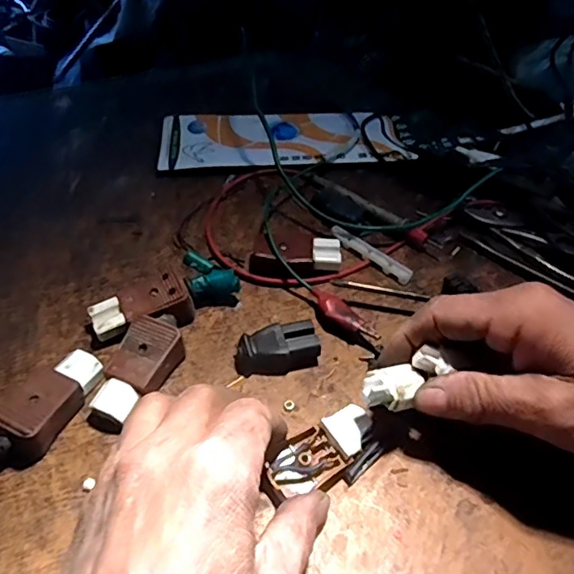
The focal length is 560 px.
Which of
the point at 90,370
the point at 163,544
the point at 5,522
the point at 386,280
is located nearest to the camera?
the point at 163,544

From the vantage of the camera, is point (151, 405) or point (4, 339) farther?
point (4, 339)

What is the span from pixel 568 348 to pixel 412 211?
205mm

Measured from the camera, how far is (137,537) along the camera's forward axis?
18.9cm

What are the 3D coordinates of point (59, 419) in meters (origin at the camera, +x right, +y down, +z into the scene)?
(-0.119, 0.069, 0.291)

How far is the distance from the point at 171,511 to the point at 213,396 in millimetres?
67

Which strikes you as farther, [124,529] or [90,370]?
[90,370]

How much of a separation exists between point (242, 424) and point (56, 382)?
0.128m

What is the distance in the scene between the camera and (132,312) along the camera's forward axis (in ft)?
1.083

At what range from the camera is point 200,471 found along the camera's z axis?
0.646ft

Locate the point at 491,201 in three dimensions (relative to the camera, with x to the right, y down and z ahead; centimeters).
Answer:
(15.1, -6.3, 41.3)

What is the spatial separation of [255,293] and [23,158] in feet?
0.836

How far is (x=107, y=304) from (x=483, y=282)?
0.795 ft

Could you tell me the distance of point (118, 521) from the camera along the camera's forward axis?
19.6 centimetres

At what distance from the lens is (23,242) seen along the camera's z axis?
398mm

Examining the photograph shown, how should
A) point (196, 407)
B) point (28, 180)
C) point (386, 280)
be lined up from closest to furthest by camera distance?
point (196, 407) < point (386, 280) < point (28, 180)

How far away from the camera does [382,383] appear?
0.273 meters

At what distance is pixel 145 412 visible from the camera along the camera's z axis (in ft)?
0.812

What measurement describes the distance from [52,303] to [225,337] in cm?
11.6

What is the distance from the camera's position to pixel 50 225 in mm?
412

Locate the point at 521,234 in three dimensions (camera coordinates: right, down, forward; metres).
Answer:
(0.167, -0.038, 0.395)

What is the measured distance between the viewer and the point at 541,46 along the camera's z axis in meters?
0.523

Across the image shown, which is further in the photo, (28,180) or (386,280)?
(28,180)
